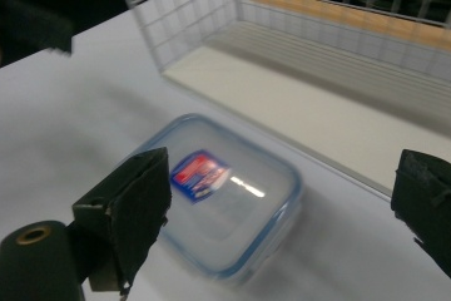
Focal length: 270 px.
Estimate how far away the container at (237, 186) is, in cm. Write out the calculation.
True size ≈ 8.9 cm
Edge pixels: (174, 248), (246, 141)
Size in the image = √((246 − 174)² + (248 − 141)²) = 129 px
Distance from the camera = focal length × true size / size in the image = 270 × 8.9 / 129 = 18.6 cm
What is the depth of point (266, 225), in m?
0.162
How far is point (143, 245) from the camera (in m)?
0.074
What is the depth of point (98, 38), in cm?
45.1
